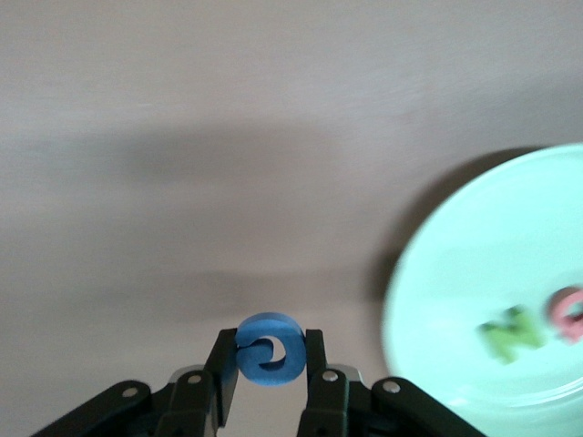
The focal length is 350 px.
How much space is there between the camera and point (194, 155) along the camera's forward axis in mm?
207

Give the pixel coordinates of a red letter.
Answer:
[572,314]

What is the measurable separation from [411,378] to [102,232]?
0.219 metres

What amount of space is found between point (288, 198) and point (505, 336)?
0.548 feet

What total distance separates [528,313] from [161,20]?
0.935ft

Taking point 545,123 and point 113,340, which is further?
point 113,340

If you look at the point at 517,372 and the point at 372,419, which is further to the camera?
the point at 517,372

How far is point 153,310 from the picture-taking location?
0.233 metres

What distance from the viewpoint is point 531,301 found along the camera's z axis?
0.226 metres

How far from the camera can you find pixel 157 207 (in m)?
0.215

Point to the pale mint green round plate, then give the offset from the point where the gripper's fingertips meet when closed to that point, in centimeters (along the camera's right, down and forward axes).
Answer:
[483,273], offset (13.1, -2.6, 5.8)

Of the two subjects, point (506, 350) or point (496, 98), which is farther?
point (506, 350)

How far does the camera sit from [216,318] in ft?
0.770

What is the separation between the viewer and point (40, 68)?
0.196 meters

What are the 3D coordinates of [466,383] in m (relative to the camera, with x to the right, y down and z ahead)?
(0.119, 0.113, 0.241)

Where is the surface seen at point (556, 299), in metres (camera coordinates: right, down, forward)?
(0.168, 0.051, 0.224)

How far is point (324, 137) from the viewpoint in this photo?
204 millimetres

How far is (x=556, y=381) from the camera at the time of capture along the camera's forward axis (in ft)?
0.788

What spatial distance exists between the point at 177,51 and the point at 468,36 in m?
0.160
